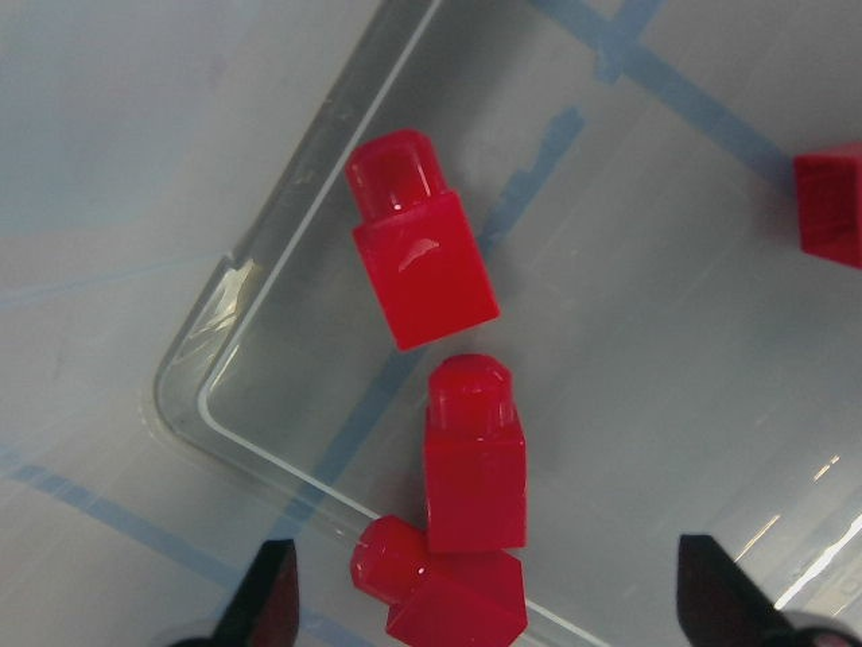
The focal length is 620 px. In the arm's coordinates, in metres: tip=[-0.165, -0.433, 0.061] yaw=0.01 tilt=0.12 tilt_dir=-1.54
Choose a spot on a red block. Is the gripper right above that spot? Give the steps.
Red block: pixel (474, 453)
Spot straight below the gripper: (475, 485)
Error right in the picture ≈ 0.000 m
Error up in the picture ≈ 0.011 m
Picture right, in the arm's axes = (cos(yaw), sin(yaw)) = (cos(0.01), sin(0.01)) = (1.000, 0.010)
Picture up, in the arm's axes = (-sin(yaw), cos(yaw)) = (-0.010, 1.000)
Move = error right * picture right + error up * picture up = 0.000 * (1.000, 0.010) + 0.011 * (-0.010, 1.000) = (0.000, 0.011) m
Target = tip + move = (-0.165, -0.433) + (0.000, 0.011) = (-0.165, -0.422) m
Length of the move = sqrt(0.000^2 + 0.011^2) = 0.011 m
Lined up (within 0.02 m)? 0.011 < 0.02, so yes
